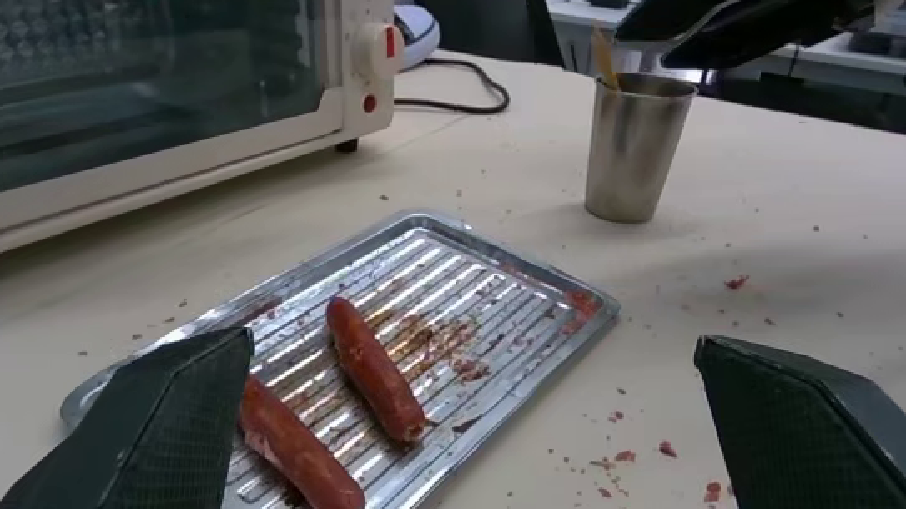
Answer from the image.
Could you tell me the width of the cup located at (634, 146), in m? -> 0.052 metres
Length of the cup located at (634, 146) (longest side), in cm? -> 9.9 centimetres
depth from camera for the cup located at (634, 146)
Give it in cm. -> 40.5 centimetres
